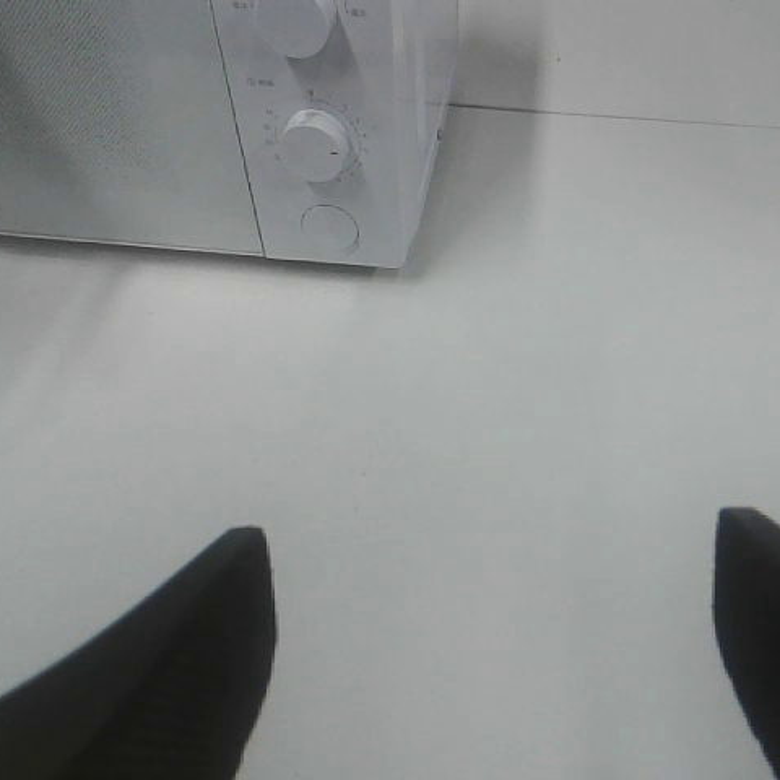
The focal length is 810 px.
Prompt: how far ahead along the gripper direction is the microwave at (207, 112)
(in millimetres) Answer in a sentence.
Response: The remaining forward travel before the fingers are even with the microwave at (207, 112) is 373 mm.

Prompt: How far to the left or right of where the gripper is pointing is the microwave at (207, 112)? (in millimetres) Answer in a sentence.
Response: Seen from the wrist camera, the microwave at (207, 112) is offset from the fingertips by 145 mm to the left.

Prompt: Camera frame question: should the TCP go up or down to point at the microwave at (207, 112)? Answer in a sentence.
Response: From the wrist cam's viewpoint, getting the tool on the microwave at (207, 112) means going up.

